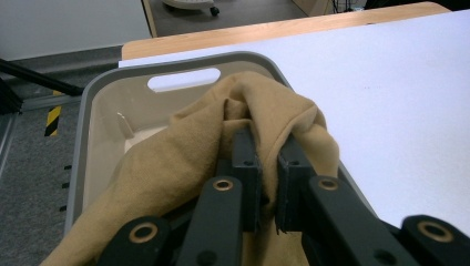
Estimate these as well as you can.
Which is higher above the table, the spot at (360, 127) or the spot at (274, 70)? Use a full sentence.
Of the spot at (360, 127) and the spot at (274, 70), the spot at (274, 70) is higher.
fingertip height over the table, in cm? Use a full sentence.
The tool tip's height over the table is 15.7 cm.
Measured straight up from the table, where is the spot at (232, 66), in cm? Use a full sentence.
Relative to the table, the height of the spot at (232, 66) is 7.6 cm.
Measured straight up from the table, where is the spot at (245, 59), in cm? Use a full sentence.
Relative to the table, the height of the spot at (245, 59) is 8.3 cm.
